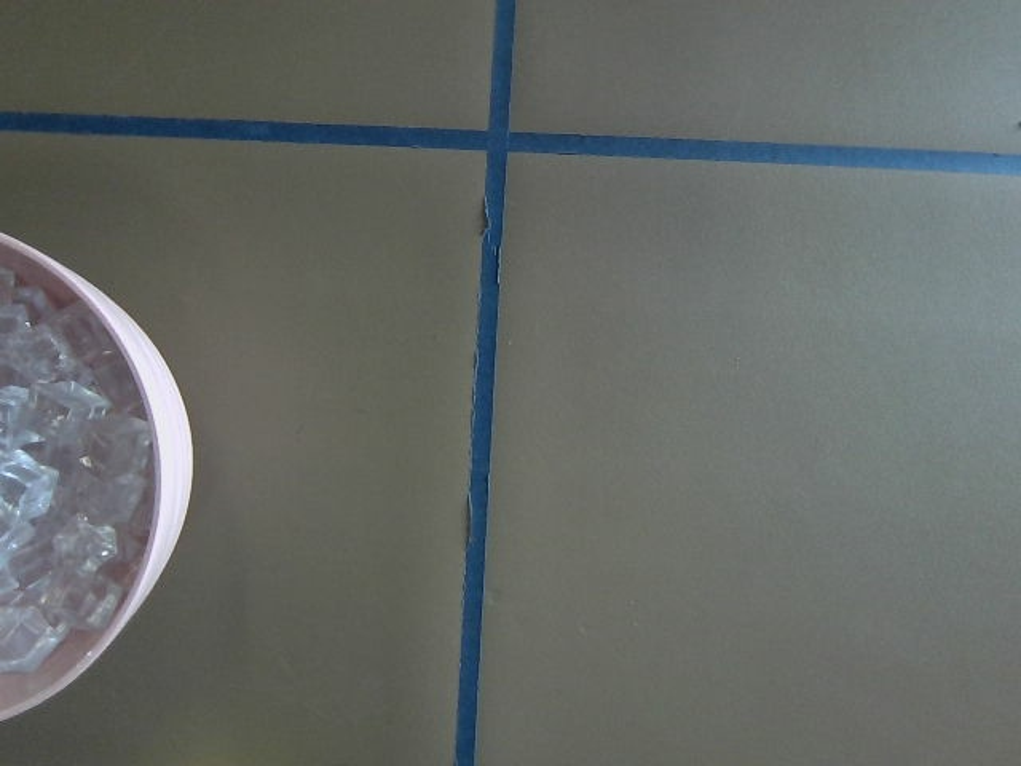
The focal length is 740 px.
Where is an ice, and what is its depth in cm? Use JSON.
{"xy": [29, 637], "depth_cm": 32.4}
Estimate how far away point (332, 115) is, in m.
0.375
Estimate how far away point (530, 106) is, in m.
0.374
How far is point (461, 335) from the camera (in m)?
0.377
